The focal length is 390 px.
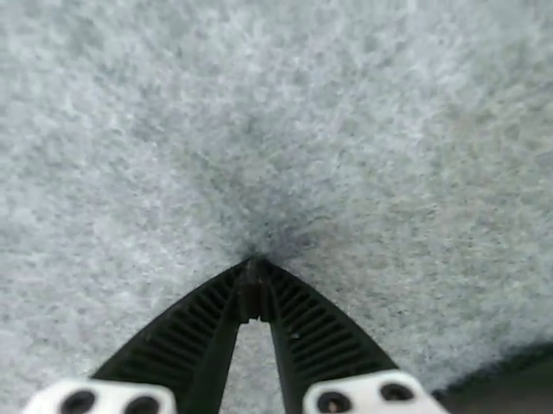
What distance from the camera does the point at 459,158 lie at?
3.85 inches

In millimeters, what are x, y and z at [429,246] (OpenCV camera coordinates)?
(46, 12, 113)

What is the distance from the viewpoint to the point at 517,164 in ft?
0.32

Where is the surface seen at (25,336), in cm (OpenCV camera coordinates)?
(-8.8, 4.9, 14.2)

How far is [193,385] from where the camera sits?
0.08m

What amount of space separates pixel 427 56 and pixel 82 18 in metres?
0.07

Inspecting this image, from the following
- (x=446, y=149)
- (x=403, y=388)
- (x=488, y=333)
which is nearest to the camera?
(x=403, y=388)

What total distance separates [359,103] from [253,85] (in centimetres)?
2.5

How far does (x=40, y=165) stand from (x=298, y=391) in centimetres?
8.2

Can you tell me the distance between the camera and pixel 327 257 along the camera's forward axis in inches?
4.61

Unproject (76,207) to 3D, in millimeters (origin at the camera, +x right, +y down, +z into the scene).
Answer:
(-52, 1, 107)

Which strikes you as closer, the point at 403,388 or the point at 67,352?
the point at 403,388

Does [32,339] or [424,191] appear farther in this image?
[32,339]

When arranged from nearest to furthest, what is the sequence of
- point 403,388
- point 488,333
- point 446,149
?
point 403,388, point 446,149, point 488,333

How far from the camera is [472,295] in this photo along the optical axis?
0.12 metres

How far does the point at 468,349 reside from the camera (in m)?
0.13

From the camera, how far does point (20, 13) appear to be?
79mm

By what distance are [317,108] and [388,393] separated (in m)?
0.06

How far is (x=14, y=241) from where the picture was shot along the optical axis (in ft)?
0.38

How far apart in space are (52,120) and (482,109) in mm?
100

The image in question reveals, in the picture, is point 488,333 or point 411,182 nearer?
point 411,182

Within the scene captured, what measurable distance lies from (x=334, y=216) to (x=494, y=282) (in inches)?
2.12

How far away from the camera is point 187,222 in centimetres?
10.9
